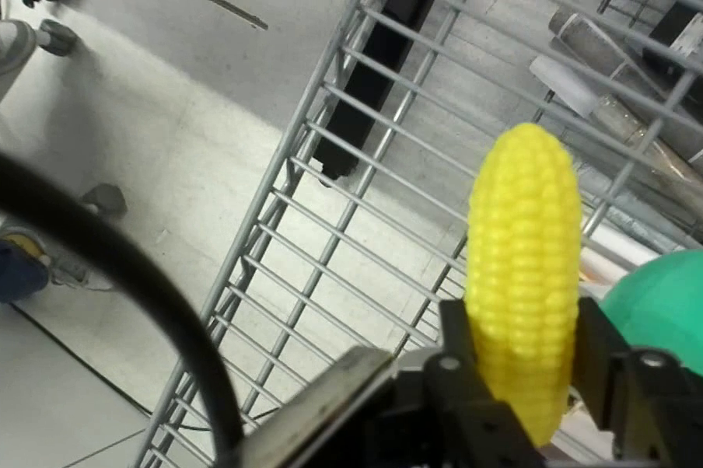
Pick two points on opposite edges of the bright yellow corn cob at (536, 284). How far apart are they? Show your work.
Physical span ≈ 3.0 cm
Edge pixels: (467, 281), (577, 286)
Span in pixels = √((577 - 467)² + (286 - 281)²) = 110 px
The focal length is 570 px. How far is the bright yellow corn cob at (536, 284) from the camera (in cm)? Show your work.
Distance from the camera = focal length × physical span / span in pixels = 570 × 3.0 / 110 = 15.5 cm
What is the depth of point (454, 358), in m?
0.127
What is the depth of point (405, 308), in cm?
107.8
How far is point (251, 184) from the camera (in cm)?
113.7
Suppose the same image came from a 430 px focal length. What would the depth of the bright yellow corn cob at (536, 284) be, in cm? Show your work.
Distance from the camera = focal length × physical span / span in pixels = 430 × 3.0 / 110 = 11.7 cm
